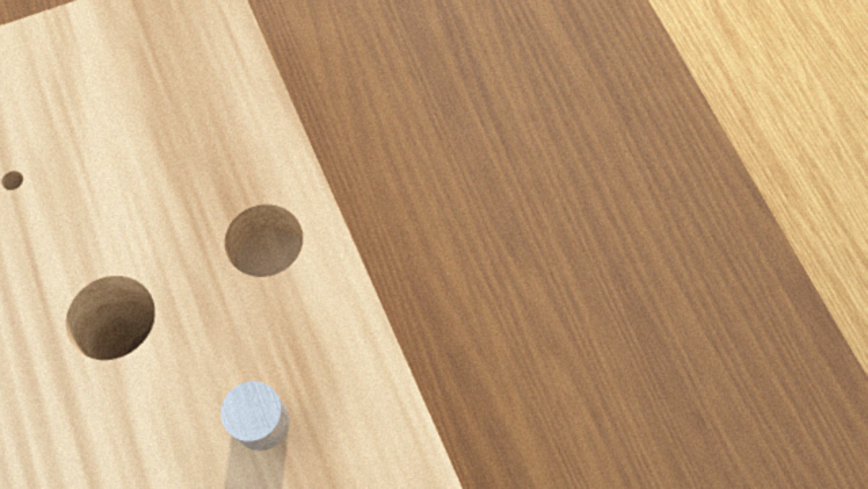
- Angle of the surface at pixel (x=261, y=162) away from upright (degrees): 90
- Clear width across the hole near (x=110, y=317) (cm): 2.3
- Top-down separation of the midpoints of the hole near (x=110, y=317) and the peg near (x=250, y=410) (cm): 4.9
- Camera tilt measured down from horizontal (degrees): 68
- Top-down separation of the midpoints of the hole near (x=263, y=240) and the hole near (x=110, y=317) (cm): 4.4
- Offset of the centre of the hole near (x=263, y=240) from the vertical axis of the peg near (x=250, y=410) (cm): 4.9
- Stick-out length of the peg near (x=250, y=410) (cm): 1.4
